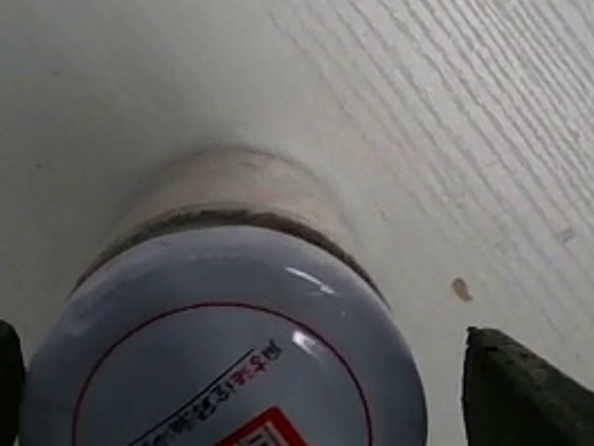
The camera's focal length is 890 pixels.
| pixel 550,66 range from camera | 21.3 centimetres |
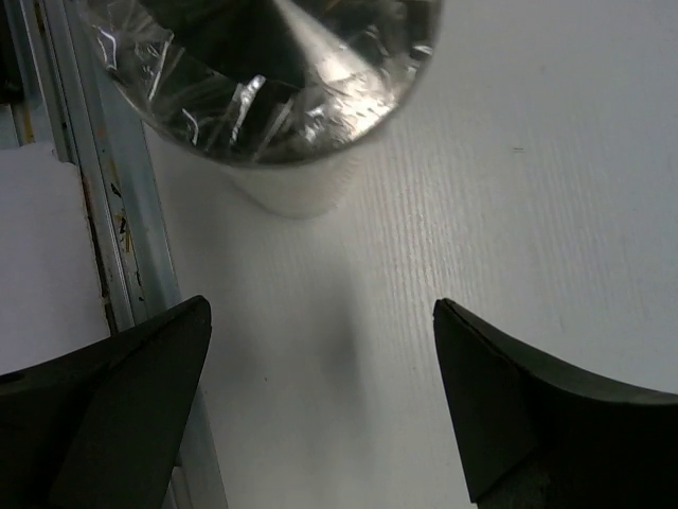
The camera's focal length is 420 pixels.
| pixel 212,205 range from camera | 22.6 centimetres |
